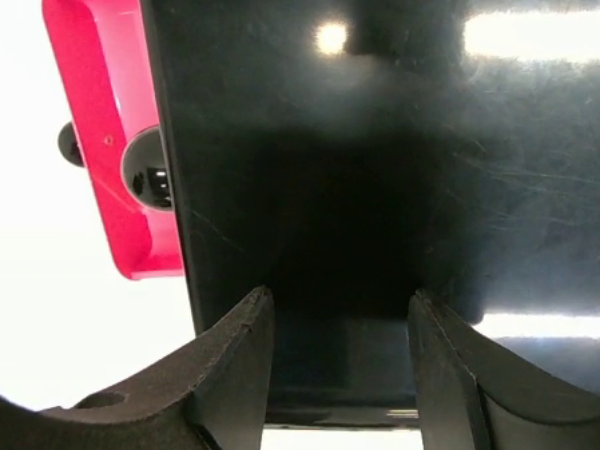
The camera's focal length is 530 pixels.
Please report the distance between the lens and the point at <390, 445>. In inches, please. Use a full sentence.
From where the picture was taken, the point at <390, 445> is about 15.4 inches away.
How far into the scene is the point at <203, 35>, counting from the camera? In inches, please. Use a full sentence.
The distance from the camera to the point at <203, 35> is 5.2 inches.
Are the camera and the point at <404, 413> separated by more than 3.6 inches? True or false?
True
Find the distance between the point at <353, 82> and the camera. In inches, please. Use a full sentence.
Relative to the camera, the point at <353, 82> sits at a depth of 5.1 inches.
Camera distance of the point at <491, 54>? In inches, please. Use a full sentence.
The camera is separated from the point at <491, 54> by 4.8 inches.
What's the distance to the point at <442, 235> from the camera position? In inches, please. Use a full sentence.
The point at <442, 235> lies at roughly 5.6 inches from the camera.
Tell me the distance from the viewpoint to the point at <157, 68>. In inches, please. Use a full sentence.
As far as I can tell, the point at <157, 68> is 5.4 inches from the camera.
